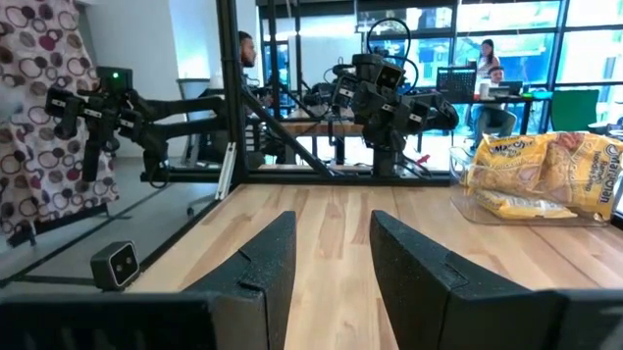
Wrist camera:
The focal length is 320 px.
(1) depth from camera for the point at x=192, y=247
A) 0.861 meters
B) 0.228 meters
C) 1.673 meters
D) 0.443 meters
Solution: D) 0.443 meters
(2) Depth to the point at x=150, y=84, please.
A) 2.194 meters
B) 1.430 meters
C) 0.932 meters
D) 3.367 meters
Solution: D) 3.367 meters
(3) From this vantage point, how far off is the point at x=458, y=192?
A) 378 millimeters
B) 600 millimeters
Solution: B) 600 millimeters
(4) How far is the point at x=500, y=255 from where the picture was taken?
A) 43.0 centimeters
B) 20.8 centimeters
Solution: A) 43.0 centimeters
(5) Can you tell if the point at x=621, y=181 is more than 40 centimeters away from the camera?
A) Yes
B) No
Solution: A) Yes
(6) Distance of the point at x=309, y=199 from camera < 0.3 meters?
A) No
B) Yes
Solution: A) No
